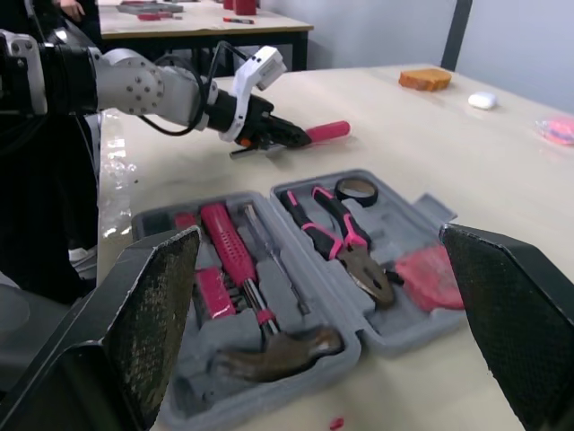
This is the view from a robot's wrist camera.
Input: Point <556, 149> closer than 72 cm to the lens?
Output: Yes
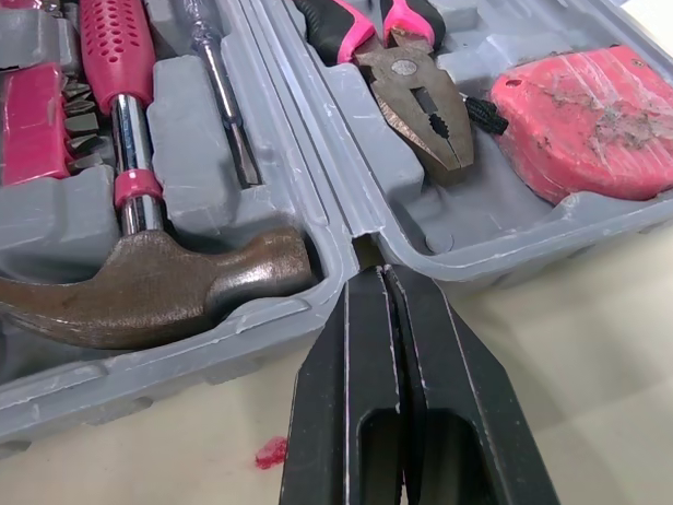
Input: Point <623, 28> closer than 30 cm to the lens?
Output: Yes
